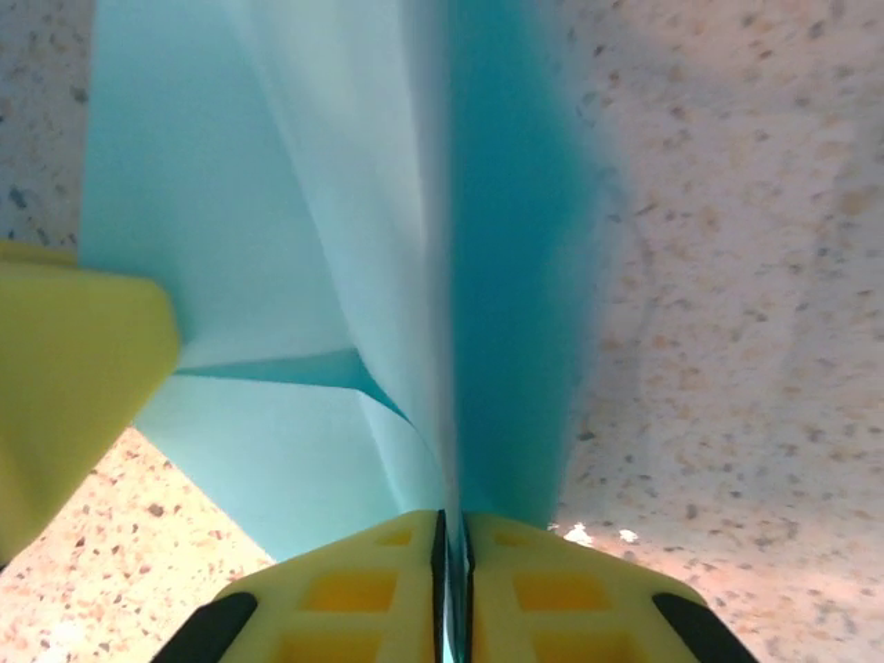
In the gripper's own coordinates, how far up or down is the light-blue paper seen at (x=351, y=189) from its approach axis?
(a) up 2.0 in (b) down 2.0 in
(a) up 2.0 in
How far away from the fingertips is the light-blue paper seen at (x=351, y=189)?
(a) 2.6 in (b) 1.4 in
(a) 2.6 in
